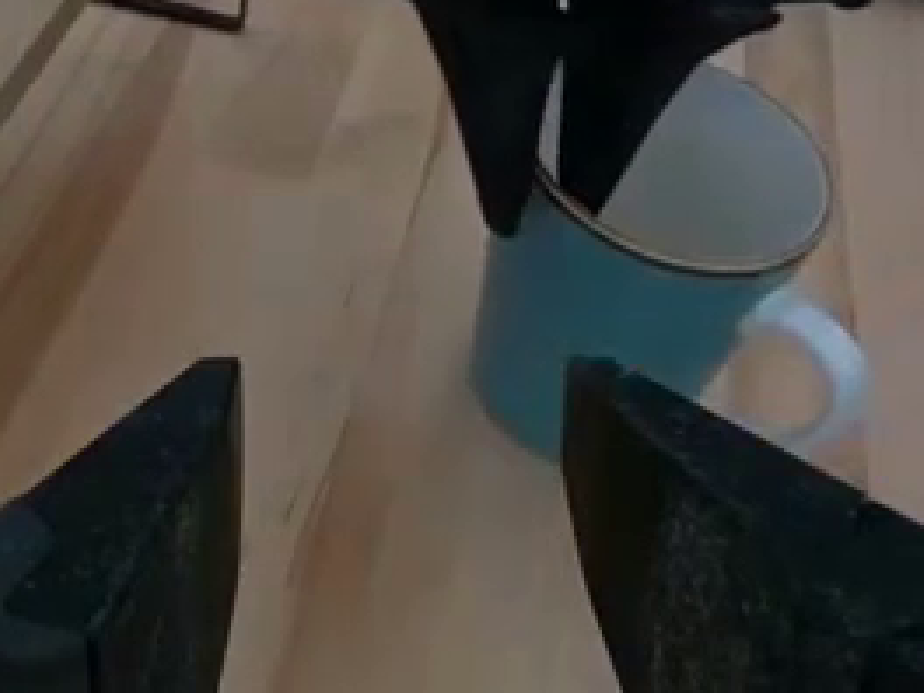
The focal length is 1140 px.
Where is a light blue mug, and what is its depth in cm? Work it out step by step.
Pixel: (645, 281)
Edge pixels: (486, 264), (798, 260)
Span in the image = sqrt((798 - 486)**2 + (264 - 260)**2) = 312 px
Real span ~ 9.3 cm
Depth = focal length * real span / span in the image = 1140 * 9.3 / 312 = 34.0 cm
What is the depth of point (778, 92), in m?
0.563
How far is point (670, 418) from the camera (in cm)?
9.0
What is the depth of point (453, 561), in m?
0.370
